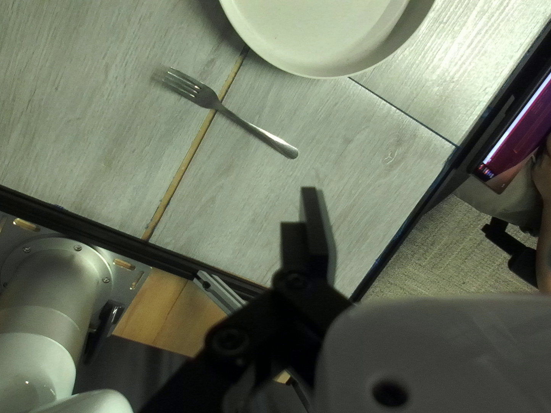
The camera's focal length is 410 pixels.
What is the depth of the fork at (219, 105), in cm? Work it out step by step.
True span: about 17.7 cm
Edge pixels: (165, 74), (298, 151)
Span in the image = sqrt((298 - 165)^2 + (151 - 74)^2) = 154 px
Distance = focal length * true span / span in the image = 410 * 17.7 / 154 = 47.1 cm
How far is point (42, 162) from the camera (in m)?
0.459
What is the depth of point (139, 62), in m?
0.436
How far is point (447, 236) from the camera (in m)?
1.564
